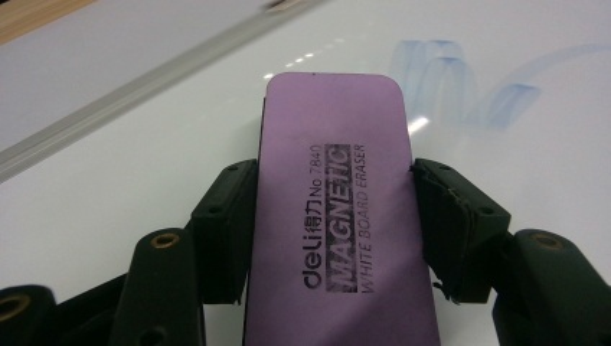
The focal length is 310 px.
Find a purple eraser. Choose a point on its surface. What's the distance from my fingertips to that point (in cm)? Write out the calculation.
Where the fingertips would meet: at (332, 194), depth: about 11.4 cm
Purple eraser: at (340, 291), depth: about 7.6 cm
Forward = object depth - fingertip depth = 7.6 - 11.4 = -3.8 cm
Right of the fingertips: about -0.1 cm
Down from the fingertips: about 2.1 cm
Total distance = sqrt(forward^2 + right^2 + down^2) = sqrt((-3.8)^2 + (-0.1)^2 + 2.1^2) = 4.3 cm
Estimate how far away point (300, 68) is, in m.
0.161
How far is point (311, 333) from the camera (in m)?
0.072
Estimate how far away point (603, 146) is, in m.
0.127
